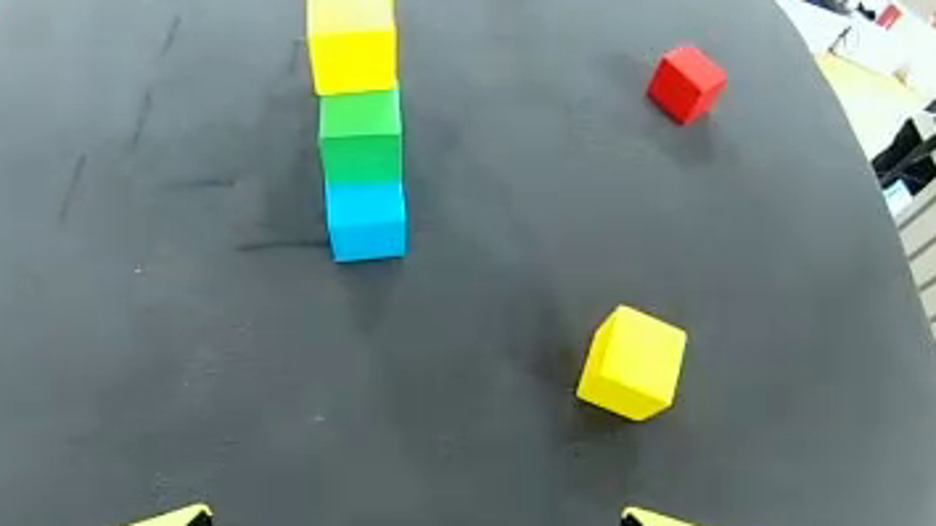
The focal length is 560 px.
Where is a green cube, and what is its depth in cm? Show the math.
Pixel: (355, 122)
Opposite edges: (360, 93), (360, 181)
Apparent size = 181 - 93 = 88 px
Actual size ≈ 3.3 cm
Distance = focal length * actual size / apparent size = 560 * 3.3 / 88 = 21.0 cm
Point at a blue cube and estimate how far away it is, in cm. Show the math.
Pixel: (368, 210)
Opposite edges: (329, 222), (405, 222)
Apparent size = 405 - 329 = 76 px
Actual size ≈ 3.0 cm
Distance = focal length * actual size / apparent size = 560 * 3.0 / 76 = 22.1 cm
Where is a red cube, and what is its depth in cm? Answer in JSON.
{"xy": [686, 88], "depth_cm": 25.8}
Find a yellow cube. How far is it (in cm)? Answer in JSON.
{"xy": [633, 368], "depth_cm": 19.2}
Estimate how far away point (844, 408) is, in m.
0.21
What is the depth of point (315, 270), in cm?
23.7
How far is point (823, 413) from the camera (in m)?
0.21
